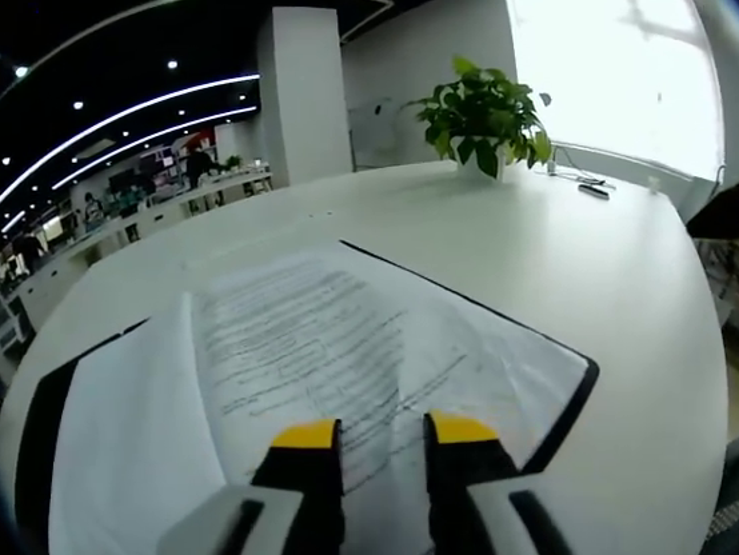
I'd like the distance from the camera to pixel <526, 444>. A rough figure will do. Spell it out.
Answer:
Nine centimetres
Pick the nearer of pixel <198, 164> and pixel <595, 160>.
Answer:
Pixel <595, 160>
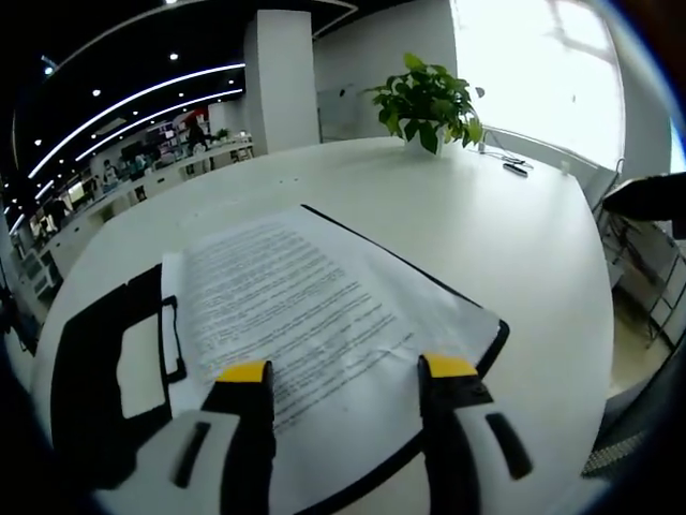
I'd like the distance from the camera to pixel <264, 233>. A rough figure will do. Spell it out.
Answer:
Twenty-five centimetres
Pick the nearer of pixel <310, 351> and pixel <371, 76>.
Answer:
Pixel <310, 351>
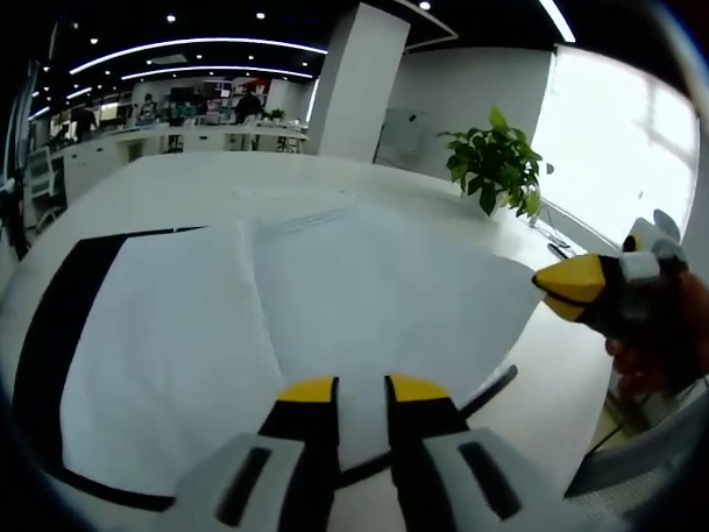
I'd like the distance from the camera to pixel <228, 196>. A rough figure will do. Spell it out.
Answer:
Forty centimetres
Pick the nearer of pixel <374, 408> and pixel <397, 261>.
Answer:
Pixel <374, 408>
